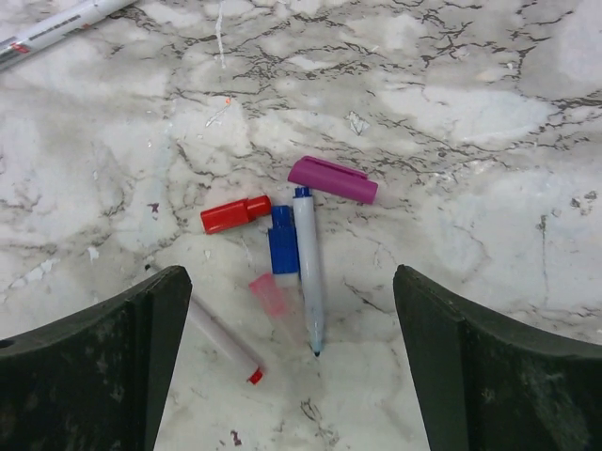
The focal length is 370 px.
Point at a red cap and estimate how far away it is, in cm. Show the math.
Position in the image: (237, 213)
Endpoints: (203, 223), (270, 203)
Span in pixels = √((270 - 203)² + (223 - 203)²) = 70 px
Physical span ≈ 3.4 cm
Depth = focal length · physical span / span in pixels = 370 · 3.4 / 70 = 18.0 cm
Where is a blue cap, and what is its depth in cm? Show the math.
Position in the image: (283, 235)
Endpoints: (279, 206), (286, 272)
Span in pixels = √((286 - 279)² + (272 - 206)²) = 66 px
Physical span ≈ 3.2 cm
Depth = focal length · physical span / span in pixels = 370 · 3.2 / 66 = 17.9 cm
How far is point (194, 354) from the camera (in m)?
0.204
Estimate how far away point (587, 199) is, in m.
0.167
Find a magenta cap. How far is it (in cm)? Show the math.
Position in the image: (314, 173)
Endpoints: (293, 167), (376, 191)
Span in pixels = √((376 - 293)² + (191 - 167)²) = 86 px
Physical span ≈ 4.0 cm
Depth = focal length · physical span / span in pixels = 370 · 4.0 / 86 = 17.2 cm
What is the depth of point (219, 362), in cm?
20.3
